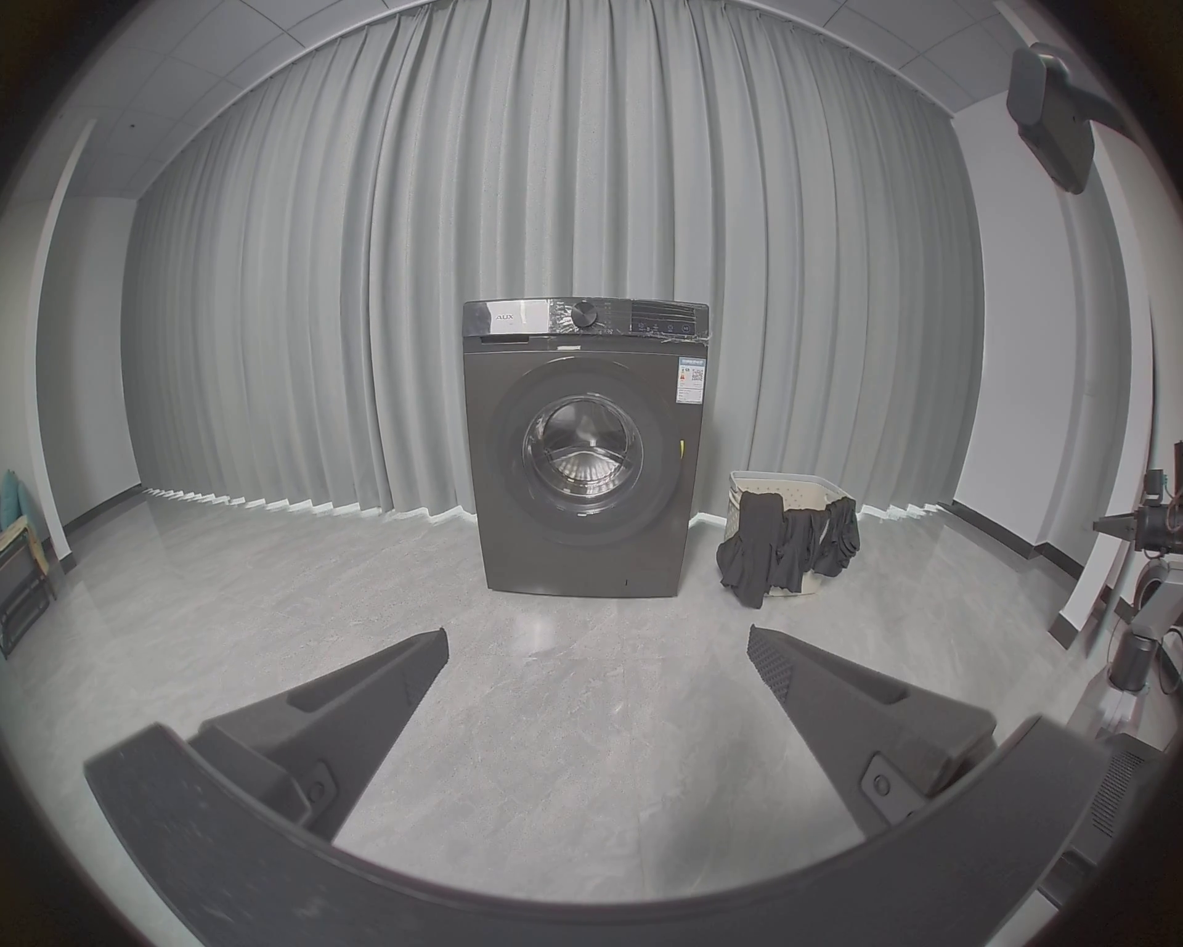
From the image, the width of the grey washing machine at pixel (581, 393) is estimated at 0.59 m.
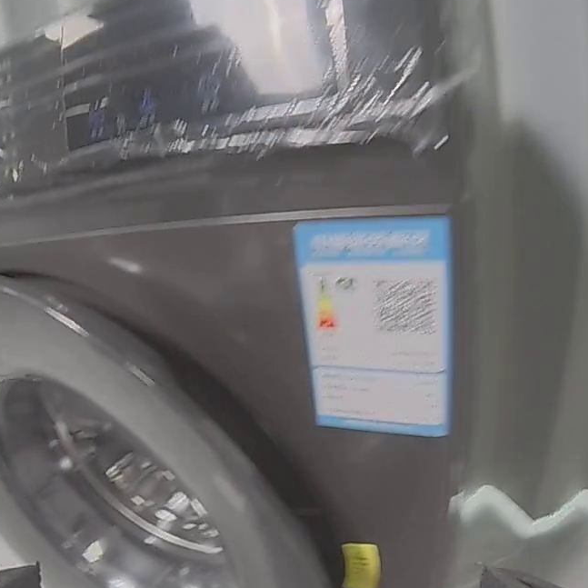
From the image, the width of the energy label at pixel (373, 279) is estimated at 0.07 m.
